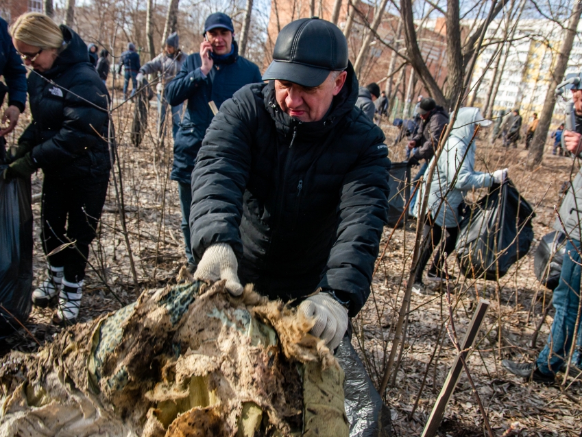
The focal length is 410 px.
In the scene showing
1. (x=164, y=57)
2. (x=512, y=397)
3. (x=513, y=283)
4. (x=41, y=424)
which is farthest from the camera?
(x=164, y=57)

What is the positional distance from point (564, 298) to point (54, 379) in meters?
3.00

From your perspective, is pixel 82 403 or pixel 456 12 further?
pixel 456 12

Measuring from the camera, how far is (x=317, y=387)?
107 cm

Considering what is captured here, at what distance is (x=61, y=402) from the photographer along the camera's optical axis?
108 centimetres

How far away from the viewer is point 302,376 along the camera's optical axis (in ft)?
3.48

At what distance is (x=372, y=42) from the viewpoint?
739 centimetres

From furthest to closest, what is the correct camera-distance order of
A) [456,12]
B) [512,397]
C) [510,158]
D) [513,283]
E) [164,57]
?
[510,158], [164,57], [513,283], [456,12], [512,397]

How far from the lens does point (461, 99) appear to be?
4.80ft

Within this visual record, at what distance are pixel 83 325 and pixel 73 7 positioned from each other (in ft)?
32.9

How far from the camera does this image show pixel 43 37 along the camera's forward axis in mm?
2354

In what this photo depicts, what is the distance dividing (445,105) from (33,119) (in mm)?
4673

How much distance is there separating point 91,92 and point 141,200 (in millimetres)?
2833

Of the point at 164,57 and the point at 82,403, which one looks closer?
the point at 82,403

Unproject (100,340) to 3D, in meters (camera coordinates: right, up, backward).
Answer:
(-0.52, -0.33, -1.10)

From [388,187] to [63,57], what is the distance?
7.01 feet

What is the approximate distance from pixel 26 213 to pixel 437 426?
257 centimetres

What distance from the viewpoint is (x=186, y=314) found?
1101 millimetres

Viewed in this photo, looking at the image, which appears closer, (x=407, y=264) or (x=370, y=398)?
(x=370, y=398)

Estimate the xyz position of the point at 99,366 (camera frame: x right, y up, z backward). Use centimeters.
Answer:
(-51, -39, -107)

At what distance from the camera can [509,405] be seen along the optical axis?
8.77ft

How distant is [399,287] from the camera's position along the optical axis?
7.55 feet

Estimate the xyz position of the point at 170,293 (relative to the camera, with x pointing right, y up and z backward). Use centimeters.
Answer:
(-33, -21, -112)
